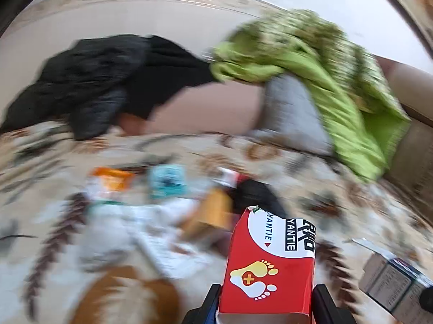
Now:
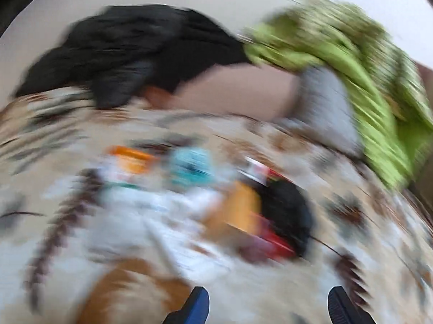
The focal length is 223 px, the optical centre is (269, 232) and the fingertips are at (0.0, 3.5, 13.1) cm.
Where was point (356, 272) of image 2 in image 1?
[337, 259]
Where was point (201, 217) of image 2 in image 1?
[179, 223]
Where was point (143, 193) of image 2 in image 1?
[125, 207]
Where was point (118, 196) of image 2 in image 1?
[102, 211]
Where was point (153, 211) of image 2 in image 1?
[136, 223]
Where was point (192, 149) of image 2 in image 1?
[168, 166]
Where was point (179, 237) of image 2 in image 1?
[160, 242]
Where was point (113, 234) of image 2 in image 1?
[101, 244]
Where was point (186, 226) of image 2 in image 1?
[166, 232]
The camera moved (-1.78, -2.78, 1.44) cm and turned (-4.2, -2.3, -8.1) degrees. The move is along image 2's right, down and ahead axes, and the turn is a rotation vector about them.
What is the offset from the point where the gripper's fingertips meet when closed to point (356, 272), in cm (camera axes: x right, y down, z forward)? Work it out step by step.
Same point in image 1: (337, 259)
Lens distortion: too large to triangulate
Depth ≈ 30.8 cm
Right of the camera ≈ 12.9 cm
Down from the camera ≈ 5.9 cm
Offset = (right, down, depth) - fingertips = (12.9, 5.9, 30.8) - (0.0, 3.5, 13.1) = (12.9, 2.4, 17.7) cm
Would the fingertips close on that exact spot? no
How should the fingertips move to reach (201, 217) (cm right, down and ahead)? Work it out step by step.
Same point in image 1: (179, 223)
Lens distortion: small
With the camera's turn undone = (179, 223) rotated by (4.2, 2.3, 8.1) degrees = (192, 195)
Parallax in y = 195 - 217 = -22 px
Pixels from centre = 195 - 232 = -37 px
Depth = (focal length * move down - pixels from centre * move ahead) / parallax = (223 * (-2.78) - (-37) * 1.44) / (-22) = (-619.94 - (-53.28)) / (-22) = -566.66 / (-22) = 25.8 cm
Right of the camera ≈ -8.1 cm
Down from the camera ≈ -1.8 cm
Offset = (right, down, depth) - fingertips = (-8.1, -1.8, 25.8) - (0.0, 3.5, 13.1) = (-8.1, -5.3, 12.7) cm
Would the fingertips close on that exact spot? no
